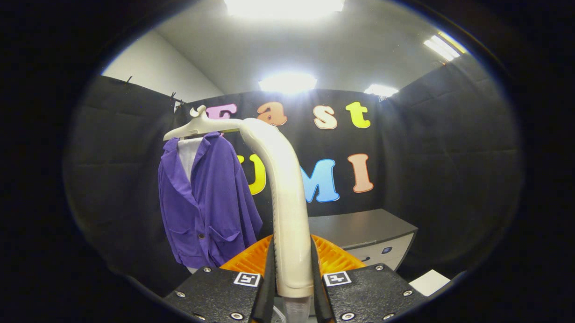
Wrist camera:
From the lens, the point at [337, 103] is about 109 centimetres away.
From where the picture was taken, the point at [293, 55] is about 216 centimetres away.
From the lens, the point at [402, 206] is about 76 centimetres away.
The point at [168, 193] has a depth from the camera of 43 centimetres.
